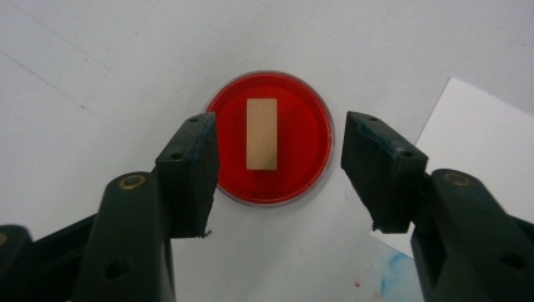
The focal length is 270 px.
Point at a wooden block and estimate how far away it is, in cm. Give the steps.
Location: (262, 108)
Opposite edges: (261, 98), (261, 169)
Apparent size = 169 - 98 = 71 px
True size ≈ 3.5 cm
Distance = focal length × true size / apparent size = 270 × 3.5 / 71 = 13.3 cm
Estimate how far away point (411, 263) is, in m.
0.17
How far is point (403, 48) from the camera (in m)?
0.17
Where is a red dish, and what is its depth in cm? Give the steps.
Location: (266, 188)
Opposite edges: (261, 71), (283, 202)
Apparent size = √((283 - 261)² + (202 - 71)²) = 133 px
True size ≈ 7.7 cm
Distance = focal length × true size / apparent size = 270 × 7.7 / 133 = 15.6 cm
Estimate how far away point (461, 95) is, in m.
0.17
